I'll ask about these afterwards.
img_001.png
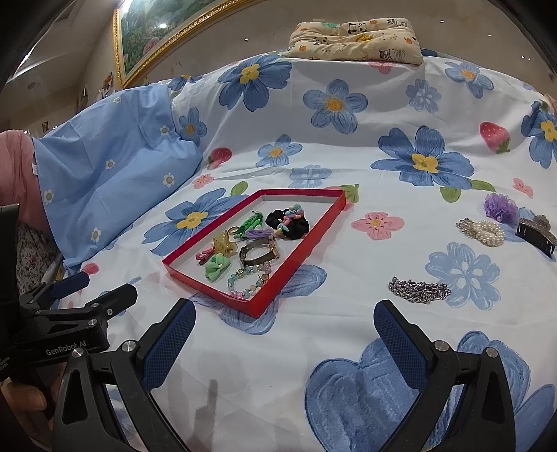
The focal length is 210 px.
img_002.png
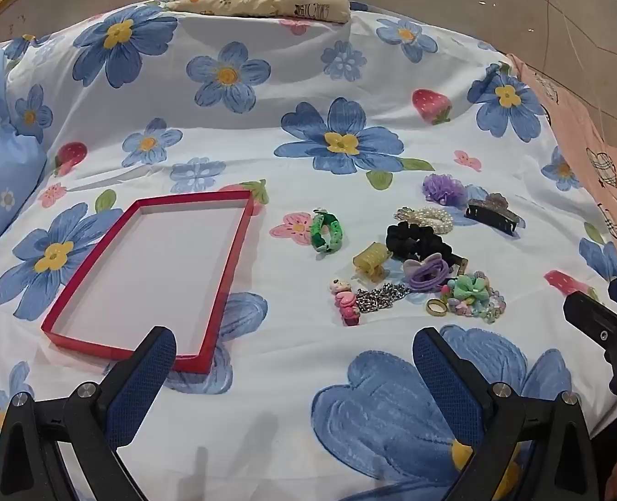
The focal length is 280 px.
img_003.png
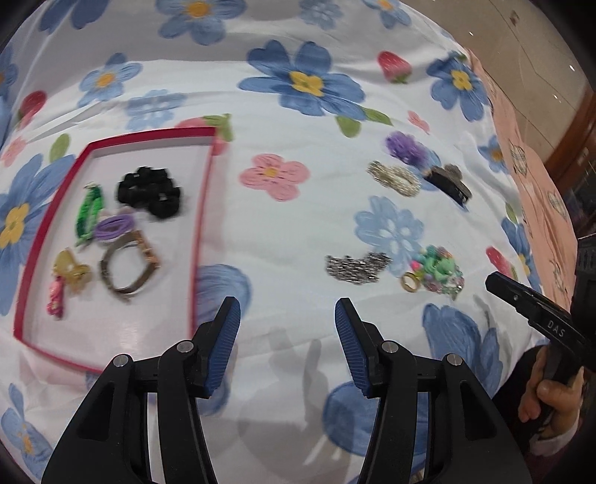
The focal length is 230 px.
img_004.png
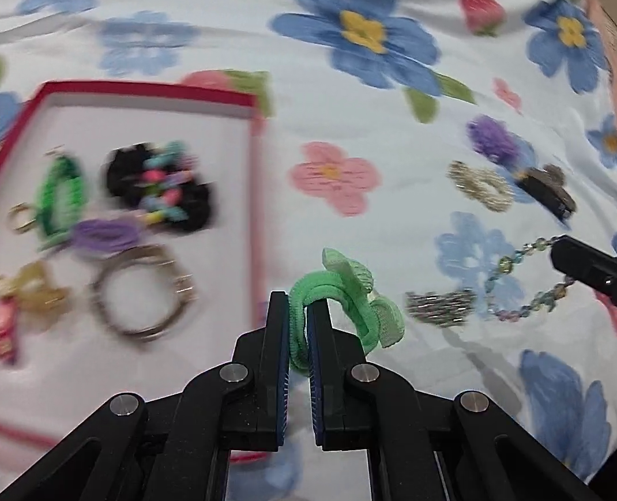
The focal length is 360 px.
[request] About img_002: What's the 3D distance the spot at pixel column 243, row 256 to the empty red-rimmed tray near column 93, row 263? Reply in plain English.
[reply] My estimate is 0.219 meters.
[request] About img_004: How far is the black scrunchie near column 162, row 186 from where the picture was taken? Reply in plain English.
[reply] 0.231 meters or so.
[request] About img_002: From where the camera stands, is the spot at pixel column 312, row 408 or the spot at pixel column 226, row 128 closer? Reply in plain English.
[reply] The spot at pixel column 312, row 408 is closest.
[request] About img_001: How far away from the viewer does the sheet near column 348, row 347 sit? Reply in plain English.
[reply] 0.157 meters or so.
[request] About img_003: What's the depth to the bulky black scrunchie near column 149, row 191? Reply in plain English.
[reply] It's roughly 0.204 meters from the lens.
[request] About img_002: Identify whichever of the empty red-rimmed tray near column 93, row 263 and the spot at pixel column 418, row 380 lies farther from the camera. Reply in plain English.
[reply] The empty red-rimmed tray near column 93, row 263 is further away.
